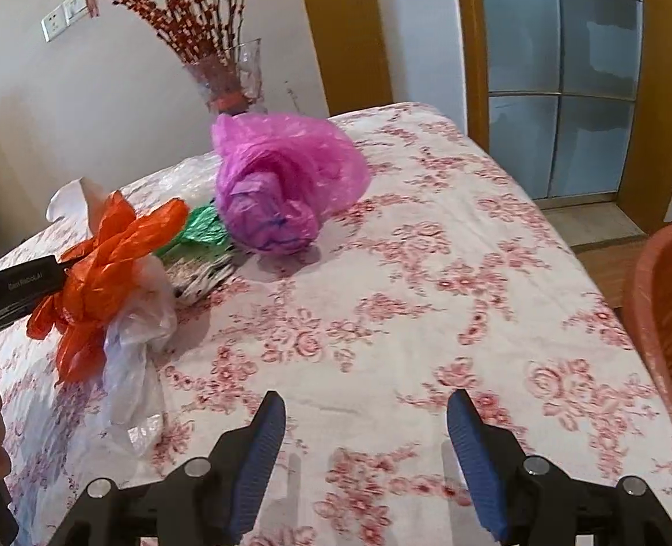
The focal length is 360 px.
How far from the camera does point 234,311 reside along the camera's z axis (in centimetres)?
21.0

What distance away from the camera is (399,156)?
0.324 metres

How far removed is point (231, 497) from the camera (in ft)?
0.205

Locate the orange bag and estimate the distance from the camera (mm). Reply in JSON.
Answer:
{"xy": [110, 247], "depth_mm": 174}

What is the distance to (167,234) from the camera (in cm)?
16.8

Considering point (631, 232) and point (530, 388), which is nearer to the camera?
point (530, 388)

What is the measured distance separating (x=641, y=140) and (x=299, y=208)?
1.694 m

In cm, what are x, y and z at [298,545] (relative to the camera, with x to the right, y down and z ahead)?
(-1.7, 10.2, 10.6)

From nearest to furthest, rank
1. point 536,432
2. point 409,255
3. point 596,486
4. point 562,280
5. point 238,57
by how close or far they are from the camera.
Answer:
point 596,486 < point 536,432 < point 562,280 < point 409,255 < point 238,57

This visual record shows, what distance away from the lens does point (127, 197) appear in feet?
1.460

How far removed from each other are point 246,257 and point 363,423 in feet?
0.501

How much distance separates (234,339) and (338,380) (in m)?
0.069

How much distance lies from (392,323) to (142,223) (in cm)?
14.7

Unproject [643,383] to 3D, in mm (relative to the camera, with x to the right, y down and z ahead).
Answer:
(146, 49, 115)

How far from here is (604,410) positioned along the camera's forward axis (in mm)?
114

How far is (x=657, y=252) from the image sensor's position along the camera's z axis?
7.09 inches

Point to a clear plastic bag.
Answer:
[138, 328]

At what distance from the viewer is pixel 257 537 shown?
11.0 cm

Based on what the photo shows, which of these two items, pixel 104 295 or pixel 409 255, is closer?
pixel 104 295
